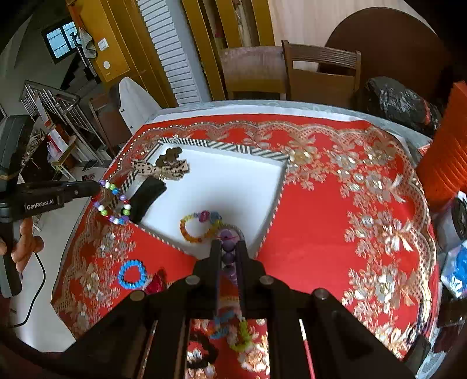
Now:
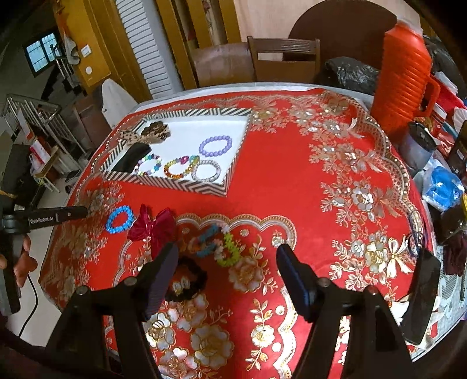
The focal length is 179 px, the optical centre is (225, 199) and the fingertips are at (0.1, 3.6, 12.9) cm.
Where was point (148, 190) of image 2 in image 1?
[161, 247]
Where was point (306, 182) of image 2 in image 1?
[335, 269]
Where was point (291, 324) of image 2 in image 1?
out of view
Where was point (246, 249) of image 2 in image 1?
[258, 337]
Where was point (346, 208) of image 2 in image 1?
[365, 300]
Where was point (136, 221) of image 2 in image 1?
[149, 284]
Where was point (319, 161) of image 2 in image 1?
[354, 238]
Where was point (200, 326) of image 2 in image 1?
out of view
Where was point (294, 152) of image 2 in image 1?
[330, 222]
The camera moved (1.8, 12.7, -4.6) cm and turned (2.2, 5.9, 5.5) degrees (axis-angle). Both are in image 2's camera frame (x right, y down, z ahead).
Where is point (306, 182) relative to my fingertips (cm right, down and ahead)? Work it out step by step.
Match in image 1: (335, 269)
Lens distortion: too large to triangulate
Depth by eye ≈ 27.7 cm
Right of the camera ≈ 13.5 cm
Down from the camera ≈ -2.7 cm
From the fingertips = (right, down, depth) - fingertips = (13.5, -2.7, 27.7) - (0.1, 3.6, 12.9) = (13.4, -6.3, 14.8) cm
If I closed now, would that point be between the fingertips? no
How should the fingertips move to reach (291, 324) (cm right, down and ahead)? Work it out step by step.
Match in image 1: out of view, so can't triangulate
Depth by eye ≈ 16.7 cm
Right of the camera ≈ 8.0 cm
Down from the camera ≈ 15.1 cm
From the fingertips = (right, down, depth) - fingertips = (8.0, 15.1, 16.7) - (0.1, 3.6, 12.9) = (7.9, 11.5, 3.8) cm
If I closed now, would that point be between the fingertips? no
